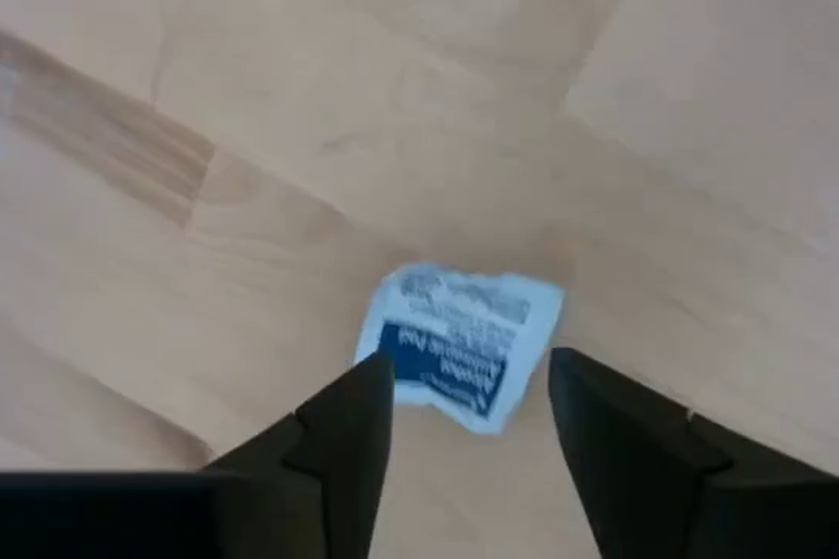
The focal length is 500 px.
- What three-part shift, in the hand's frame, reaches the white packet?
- left by 0.3cm, up by 0.0cm, forward by 1.7cm
